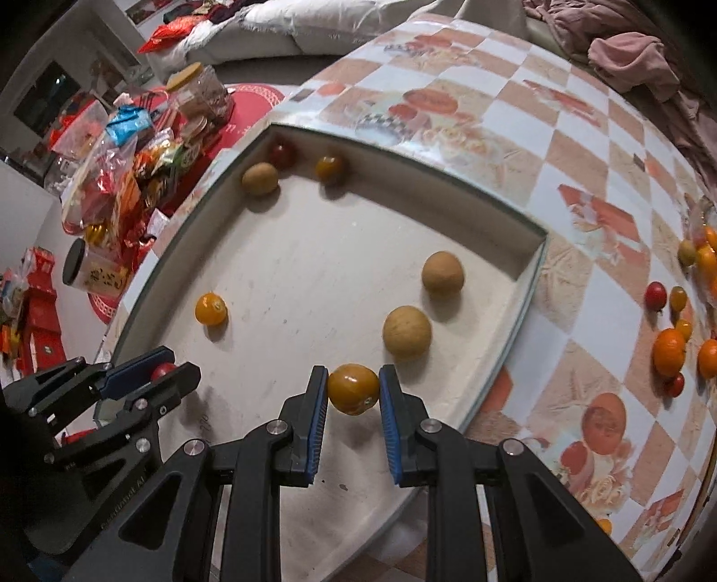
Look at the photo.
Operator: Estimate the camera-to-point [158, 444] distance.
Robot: 87 millimeters.
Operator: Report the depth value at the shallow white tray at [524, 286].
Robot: 125 millimeters.
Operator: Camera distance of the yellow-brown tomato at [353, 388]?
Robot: 110 millimeters.
